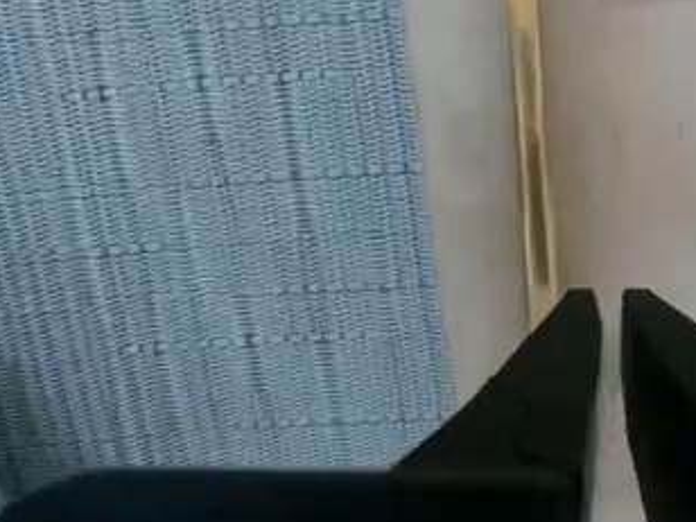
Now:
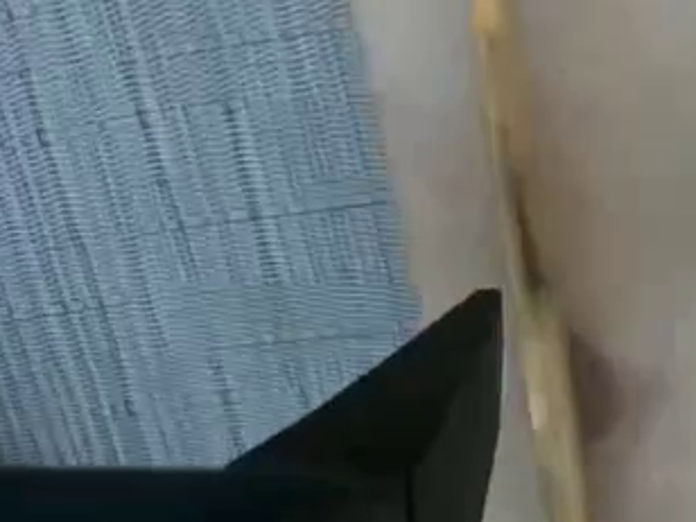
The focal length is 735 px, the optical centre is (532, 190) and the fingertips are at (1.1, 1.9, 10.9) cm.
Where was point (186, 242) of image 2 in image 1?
[228, 197]
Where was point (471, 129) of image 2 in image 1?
[498, 115]
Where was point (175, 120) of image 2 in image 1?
[230, 87]
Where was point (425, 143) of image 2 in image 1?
[457, 124]
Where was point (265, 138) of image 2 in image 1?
[312, 109]
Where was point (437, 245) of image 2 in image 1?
[459, 212]
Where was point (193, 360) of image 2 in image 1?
[222, 305]
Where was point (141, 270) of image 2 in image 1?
[182, 220]
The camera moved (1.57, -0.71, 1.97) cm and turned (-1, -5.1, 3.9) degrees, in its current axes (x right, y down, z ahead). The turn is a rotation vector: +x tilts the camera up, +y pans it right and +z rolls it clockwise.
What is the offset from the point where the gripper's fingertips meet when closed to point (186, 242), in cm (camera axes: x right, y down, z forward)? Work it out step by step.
Same point in image 1: (228, 197)
Lens distortion: small
Without the rotation = (228, 197) rotated by (1, 5.1, -3.9) degrees = (303, 202)
Disparity in x = 303 - 186 = 117 px
Pixels from centre = 303 - 532 = -229 px
Depth = (focal length * move right - pixels from centre * move ahead) / disparity = (735 * 1.57 - (-229) * 1.97) / 117 = (1153.95 - (-451.13)) / 117 = 1605.08 / 117 = 13.7 cm
Right of the camera = (x - centre x) * depth / focal length = (186 - 532) * 13.7 / 735 = -6.4 cm
Down from the camera = (y - centre y) * depth / focal length = (242 - 190) * 13.7 / 735 = 1.0 cm
Offset = (right, down, depth) - fingertips = (-6.4, 1.0, 13.7) - (1.1, 1.9, 10.9) = (-7.5, -0.9, 2.8) cm
Between the fingers? no
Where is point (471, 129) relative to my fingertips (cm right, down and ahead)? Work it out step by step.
Same point in image 1: (498, 115)
Lens distortion: small
Without the rotation = (498, 115) rotated by (1, 5.1, -3.9) degrees = (558, 102)
Disparity in x = 558 - 471 = 87 px
Pixels from centre = 558 - 532 = 26 px
Depth = (focal length * move right - pixels from centre * move ahead) / disparity = (735 * 1.57 - 26 * 1.97) / 87 = (1153.95 - 51.22) / 87 = 1102.73 / 87 = 12.7 cm
Right of the camera = (x - centre x) * depth / focal length = (471 - 532) * 12.7 / 735 = -1.1 cm
Down from the camera = (y - centre y) * depth / focal length = (129 - 190) * 12.7 / 735 = -1.1 cm
Offset = (right, down, depth) - fingertips = (-1.1, -1.1, 12.7) - (1.1, 1.9, 10.9) = (-2.2, -3.0, 1.8) cm
Between the fingers? no
